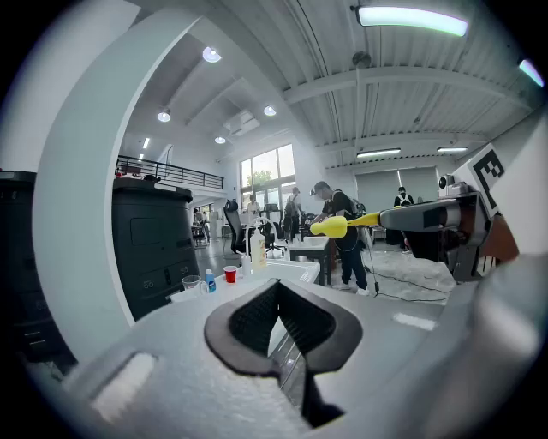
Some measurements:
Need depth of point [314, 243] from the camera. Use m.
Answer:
~1.445 metres
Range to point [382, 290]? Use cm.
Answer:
~145.5 centimetres
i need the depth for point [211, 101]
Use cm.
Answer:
~346.5 centimetres
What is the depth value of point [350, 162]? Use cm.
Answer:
~396.5 centimetres
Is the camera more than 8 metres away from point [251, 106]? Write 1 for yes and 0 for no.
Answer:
0
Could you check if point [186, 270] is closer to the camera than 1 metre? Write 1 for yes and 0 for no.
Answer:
1
